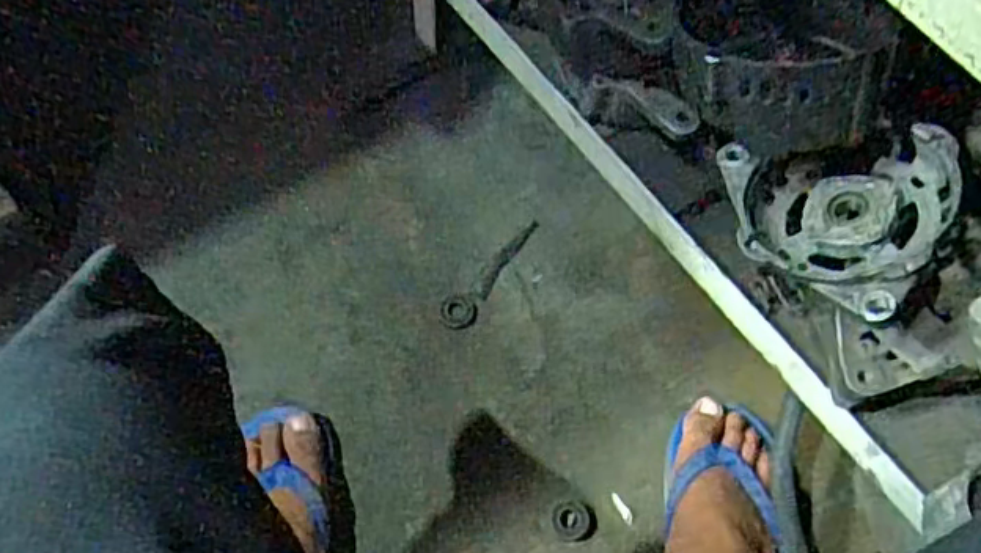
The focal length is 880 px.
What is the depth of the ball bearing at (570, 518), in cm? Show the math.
Edges: (552, 521), (594, 521)
True size ≈ 3.4 cm
Apparent size = 594 - 552 = 42 px
Depth = focal length × true size / apparent size = 880 × 3.4 / 42 = 71.2 cm
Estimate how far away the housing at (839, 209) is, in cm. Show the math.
Edges: (724, 183), (963, 183)
True size ≈ 16.2 cm
Apparent size = 963 - 724 = 239 px
Depth = focal length × true size / apparent size = 880 × 16.2 / 239 = 59.6 cm
